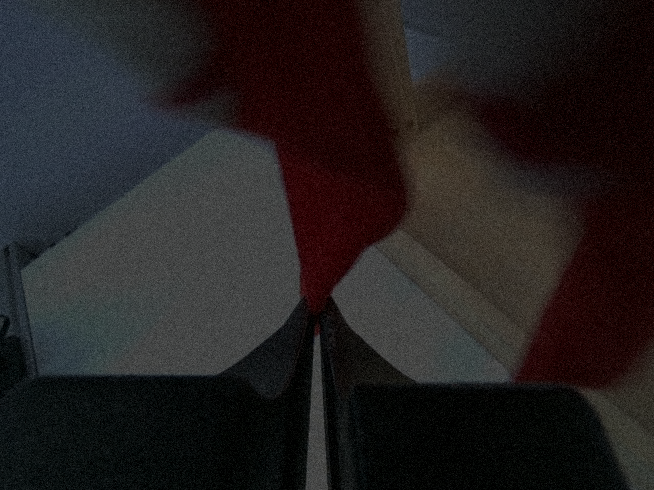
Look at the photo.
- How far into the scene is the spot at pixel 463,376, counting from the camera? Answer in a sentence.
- The range from the camera to the spot at pixel 463,376 is 319 mm.
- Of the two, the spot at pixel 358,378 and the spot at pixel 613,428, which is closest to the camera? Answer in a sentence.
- Measured from the camera, the closer of the spot at pixel 358,378 and the spot at pixel 613,428 is the spot at pixel 358,378.
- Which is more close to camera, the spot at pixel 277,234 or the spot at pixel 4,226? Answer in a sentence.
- Of the spot at pixel 4,226 and the spot at pixel 277,234, the one nearer the lens is the spot at pixel 277,234.
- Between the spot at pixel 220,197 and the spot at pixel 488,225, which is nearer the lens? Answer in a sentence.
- Of the spot at pixel 488,225 and the spot at pixel 220,197, nearest the camera position is the spot at pixel 488,225.
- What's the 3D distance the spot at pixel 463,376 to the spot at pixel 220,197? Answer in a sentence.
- The spot at pixel 463,376 and the spot at pixel 220,197 are 378 mm apart.
